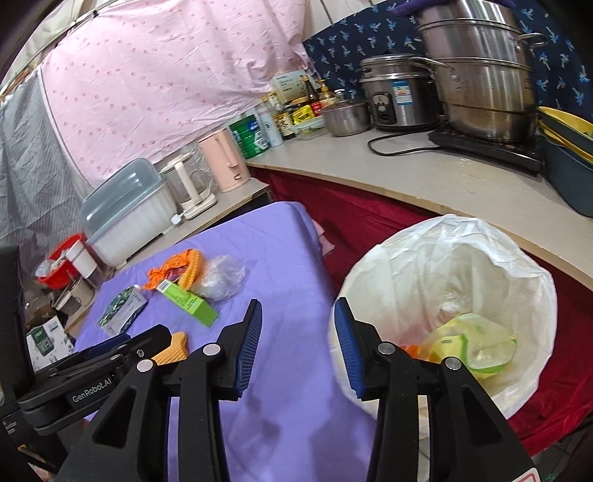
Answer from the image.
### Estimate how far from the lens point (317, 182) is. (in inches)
About 26.8 inches

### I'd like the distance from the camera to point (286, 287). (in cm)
About 32.7 centimetres

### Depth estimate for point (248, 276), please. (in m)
About 0.372 metres

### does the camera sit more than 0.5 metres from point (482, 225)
No

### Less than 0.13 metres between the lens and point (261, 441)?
No

